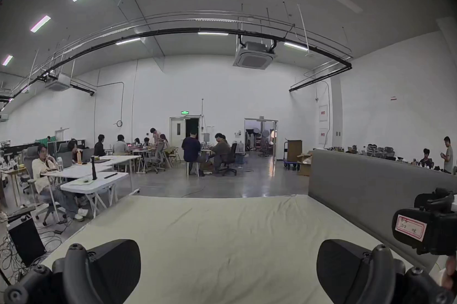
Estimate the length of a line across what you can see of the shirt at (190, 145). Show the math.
Physical size ≈ 69.0 cm
Edges: (189, 136), (193, 161)
Size in the image = √((193 - 189)² + (161 - 136)²) = 25 px
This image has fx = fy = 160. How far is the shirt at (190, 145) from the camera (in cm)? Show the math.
Depth = focal length · physical size / size in the image = 160 · 69.0 / 25 = 441.6 cm
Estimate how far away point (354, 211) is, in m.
0.883
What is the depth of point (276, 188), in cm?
350.4
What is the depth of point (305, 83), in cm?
566.5
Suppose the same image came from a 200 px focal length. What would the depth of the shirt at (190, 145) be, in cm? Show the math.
Depth = focal length · physical size / size in the image = 200 · 69.0 / 25 = 552.0 cm
